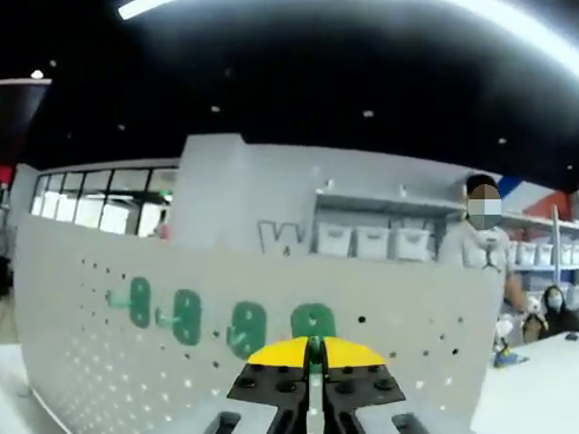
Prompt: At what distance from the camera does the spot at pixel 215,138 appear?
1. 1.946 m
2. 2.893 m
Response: 2

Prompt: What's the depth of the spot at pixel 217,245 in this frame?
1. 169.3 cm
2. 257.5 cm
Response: 2

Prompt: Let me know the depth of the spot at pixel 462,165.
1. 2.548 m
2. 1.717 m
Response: 1

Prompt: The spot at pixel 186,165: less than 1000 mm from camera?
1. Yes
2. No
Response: 2

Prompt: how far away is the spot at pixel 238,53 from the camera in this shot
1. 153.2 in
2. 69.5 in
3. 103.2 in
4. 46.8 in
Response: 2

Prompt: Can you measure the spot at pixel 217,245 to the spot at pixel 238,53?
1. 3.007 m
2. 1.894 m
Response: 2

